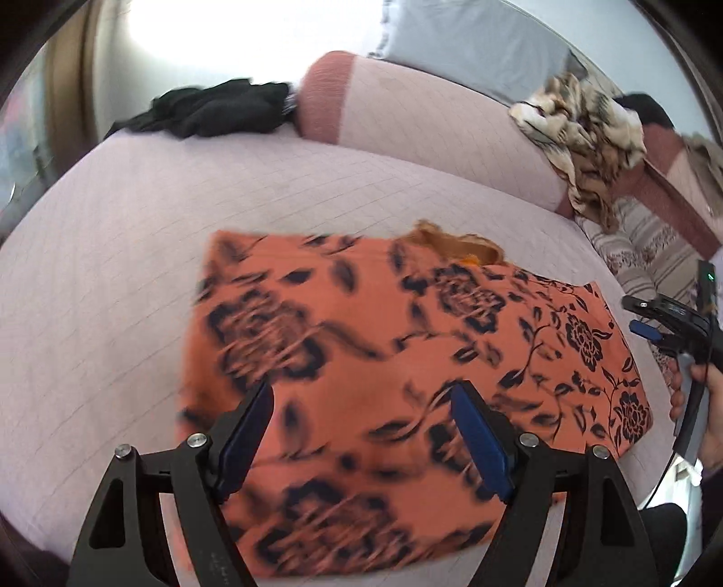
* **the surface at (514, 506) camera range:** 0.045 metres
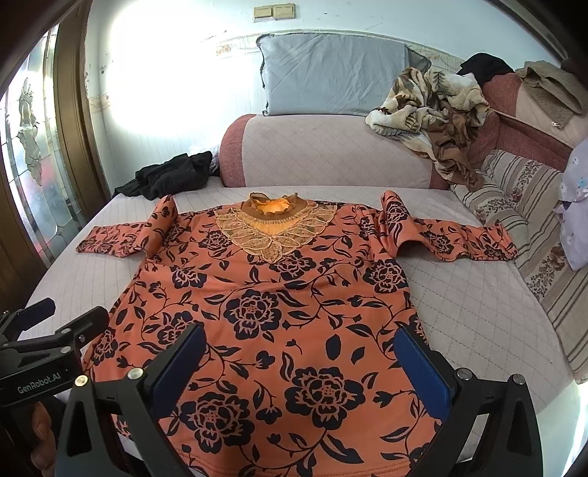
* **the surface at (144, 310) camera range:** 0.282 metres
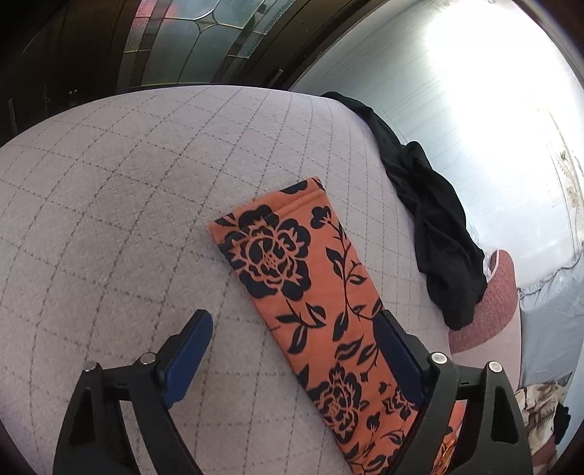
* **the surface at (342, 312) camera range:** 0.176 metres
